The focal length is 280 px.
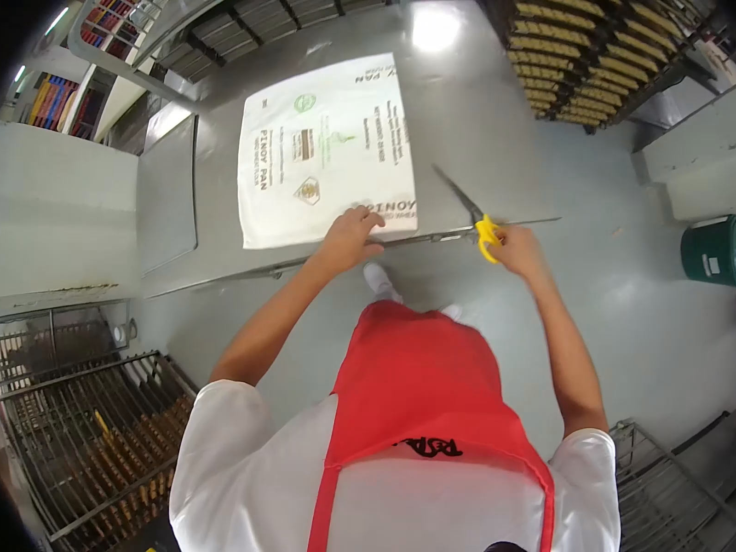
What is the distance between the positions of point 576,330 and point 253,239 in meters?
0.672

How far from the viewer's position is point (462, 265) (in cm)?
139.3

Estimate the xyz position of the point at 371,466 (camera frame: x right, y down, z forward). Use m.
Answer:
(0.000, 0.149, 0.186)

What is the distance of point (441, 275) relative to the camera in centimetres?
136.5

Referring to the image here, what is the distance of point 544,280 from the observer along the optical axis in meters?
0.363

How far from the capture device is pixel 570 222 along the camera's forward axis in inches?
48.76

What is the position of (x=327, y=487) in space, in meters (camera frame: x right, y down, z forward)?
(-0.034, 0.155, 0.164)

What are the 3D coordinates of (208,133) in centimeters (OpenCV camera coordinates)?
(-49.4, -43.8, 68.5)

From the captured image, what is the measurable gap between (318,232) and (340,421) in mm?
433

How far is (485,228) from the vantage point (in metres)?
0.489

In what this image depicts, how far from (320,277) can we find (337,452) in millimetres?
283

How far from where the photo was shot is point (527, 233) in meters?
0.412

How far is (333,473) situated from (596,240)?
171.1cm

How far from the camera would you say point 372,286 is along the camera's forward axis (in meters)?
1.480

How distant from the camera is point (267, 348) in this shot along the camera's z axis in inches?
15.54

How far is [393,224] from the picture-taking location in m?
0.541

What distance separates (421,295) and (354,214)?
0.937 m
